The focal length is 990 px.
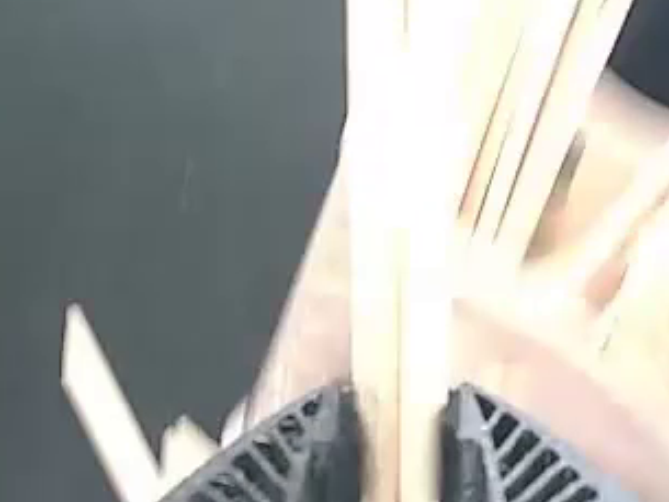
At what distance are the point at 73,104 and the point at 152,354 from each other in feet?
0.360

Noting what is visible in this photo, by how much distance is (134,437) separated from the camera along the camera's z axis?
12.62 inches

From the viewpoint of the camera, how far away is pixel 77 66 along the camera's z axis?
40.1cm

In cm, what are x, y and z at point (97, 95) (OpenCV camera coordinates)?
(-8.9, -5.9, 39.5)

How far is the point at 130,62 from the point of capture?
1.341ft

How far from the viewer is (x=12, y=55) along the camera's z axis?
395 mm

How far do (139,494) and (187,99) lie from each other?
163 millimetres

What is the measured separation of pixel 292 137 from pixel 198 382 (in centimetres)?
11.8

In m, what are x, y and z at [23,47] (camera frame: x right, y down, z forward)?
(-0.117, -0.078, 0.399)

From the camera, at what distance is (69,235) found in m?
0.355

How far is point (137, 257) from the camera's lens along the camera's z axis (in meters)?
0.357

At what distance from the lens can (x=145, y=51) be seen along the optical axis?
414 mm

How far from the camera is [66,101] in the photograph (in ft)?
1.275

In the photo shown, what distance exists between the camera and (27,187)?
36.3 centimetres

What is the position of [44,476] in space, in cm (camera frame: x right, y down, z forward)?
(-8.4, 6.6, 30.8)
